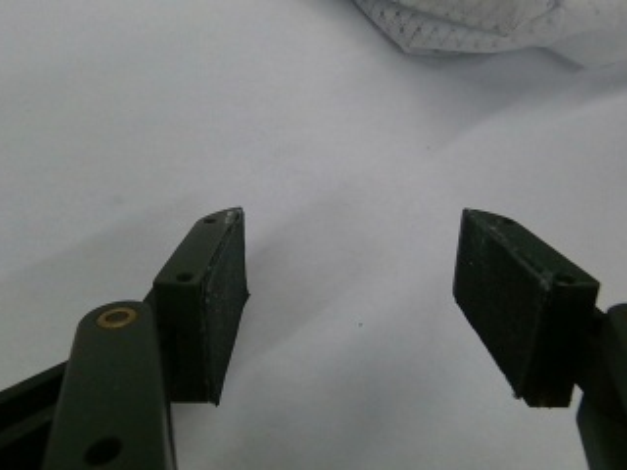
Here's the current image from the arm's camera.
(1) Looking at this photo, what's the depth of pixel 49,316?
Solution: about 11.0 centimeters
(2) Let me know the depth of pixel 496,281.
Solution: about 8.5 centimeters
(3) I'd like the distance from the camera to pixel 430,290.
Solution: about 14.4 centimeters
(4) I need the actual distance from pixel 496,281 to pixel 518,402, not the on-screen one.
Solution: about 7.7 centimeters
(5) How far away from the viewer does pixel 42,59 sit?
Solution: about 13.4 centimeters
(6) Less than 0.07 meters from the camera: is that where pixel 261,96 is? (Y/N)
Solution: N
